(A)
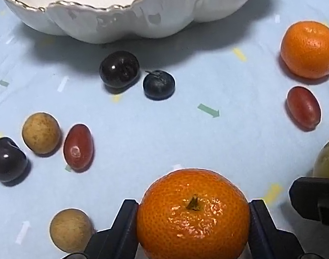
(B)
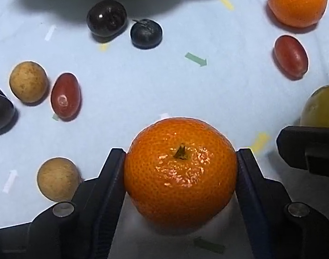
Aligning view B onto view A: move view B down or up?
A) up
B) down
B
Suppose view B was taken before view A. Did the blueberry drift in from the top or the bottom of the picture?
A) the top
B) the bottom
A
